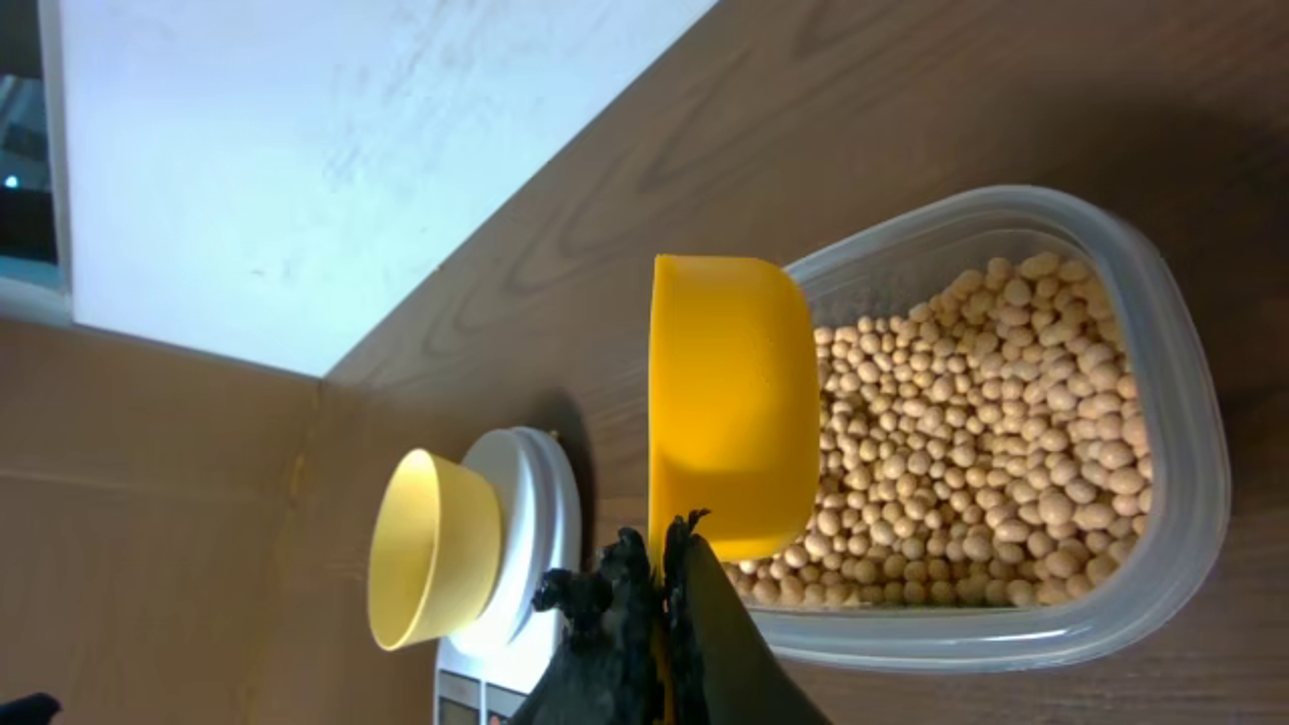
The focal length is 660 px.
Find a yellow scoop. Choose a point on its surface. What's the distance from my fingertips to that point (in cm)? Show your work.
Where the fingertips would meet: pixel (637, 599), depth ≈ 9.5 cm
Yellow scoop: pixel (732, 343), depth ≈ 11.4 cm
Forward = object depth − fingertip depth = 11.4 − 9.5 = 1.9 cm
Right of the fingertips ≈ 1.6 cm
Down from the fingertips ≈ -3.8 cm
Straight-line distance = √(forward² + right² + down²) = √(1.9² + 1.6² + (-3.8)²) = 4.5 cm
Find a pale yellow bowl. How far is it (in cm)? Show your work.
Location: (427, 613)
Opposite edges: (418, 641), (453, 463)
Size in the image = √((453 − 418)² + (641 − 463)²) = 181 px
Actual size ≈ 10.0 cm
Distance from the camera = focal length × actual size / size in the image = 660 × 10.0 / 181 = 36.5 cm
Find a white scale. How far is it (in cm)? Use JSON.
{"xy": [494, 655], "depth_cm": 40.0}
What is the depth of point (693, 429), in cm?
10.9
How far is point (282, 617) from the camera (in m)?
0.938
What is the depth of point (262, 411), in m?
1.081
